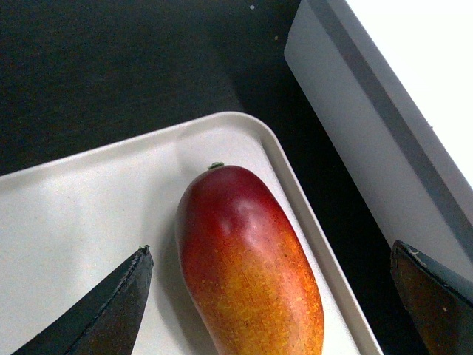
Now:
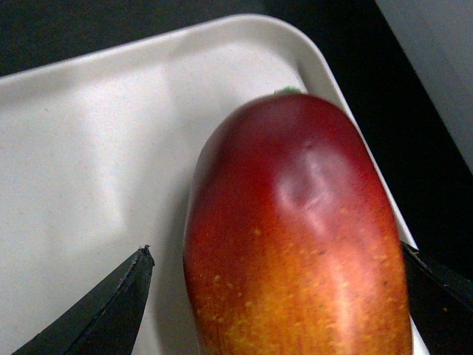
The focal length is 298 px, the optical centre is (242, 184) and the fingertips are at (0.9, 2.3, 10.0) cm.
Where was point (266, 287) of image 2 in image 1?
[228, 276]
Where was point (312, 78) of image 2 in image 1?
[270, 148]
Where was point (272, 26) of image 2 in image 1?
[243, 117]
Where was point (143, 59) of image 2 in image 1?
[160, 140]
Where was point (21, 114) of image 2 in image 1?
[81, 175]
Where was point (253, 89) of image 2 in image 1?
[232, 156]
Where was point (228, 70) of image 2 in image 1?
[216, 144]
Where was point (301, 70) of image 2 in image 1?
[263, 143]
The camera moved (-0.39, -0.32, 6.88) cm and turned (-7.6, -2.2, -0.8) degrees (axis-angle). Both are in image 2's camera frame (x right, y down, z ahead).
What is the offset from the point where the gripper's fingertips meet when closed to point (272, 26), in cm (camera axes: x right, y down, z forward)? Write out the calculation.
Same point in image 1: (243, 117)
Lens distortion: small
Corrected for the turn = (243, 117) rotated by (7.6, 2.2, 0.8) degrees = (256, 74)
Shift in y = 74 - 26 = 48 px
Pixels from centre = 74 - 184 = -110 px
Depth = (focal length · move down - pixels from centre · move ahead) / shift = (298 · (-0.32) - (-110) · 6.88) / 48 = (-95.36 - (-756.8)) / 48 = 661.44 / 48 = 13.8 cm
Right of the camera = (x - centre x) · depth / focal length = (272 - 242) · 13.8 / 298 = 1.4 cm
Down from the camera = (y - centre y) · depth / focal length = (26 - 184) · 13.8 / 298 = -7.3 cm
From the fingertips = (right, down, depth) - fingertips = (1.4, -7.3, 13.8) - (0.9, 2.3, 10.0) = (0.5, -9.6, 3.8) cm
Would the fingertips close on that exact spot? no
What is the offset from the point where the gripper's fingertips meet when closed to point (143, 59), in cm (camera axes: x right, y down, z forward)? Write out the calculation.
Same point in image 1: (160, 140)
Lens distortion: small
Corrected for the turn = (160, 140) rotated by (7.6, 2.2, 0.8) degrees = (171, 98)
Shift in y = 98 - 59 = 39 px
Pixels from centre = 98 - 184 = -86 px
Depth = (focal length · move down - pixels from centre · move ahead) / shift = (298 · (-0.32) - (-86) · 6.88) / 39 = (-95.36 - (-591.68)) / 39 = 496.32 / 39 = 12.7 cm
Right of the camera = (x - centre x) · depth / focal length = (143 - 242) · 12.7 / 298 = -4.2 cm
Down from the camera = (y - centre y) · depth / focal length = (59 - 184) · 12.7 / 298 = -5.3 cm
From the fingertips = (right, down, depth) - fingertips = (-4.2, -5.3, 12.7) - (0.9, 2.3, 10.0) = (-5.1, -7.6, 2.7) cm
Would the fingertips close on that exact spot? no
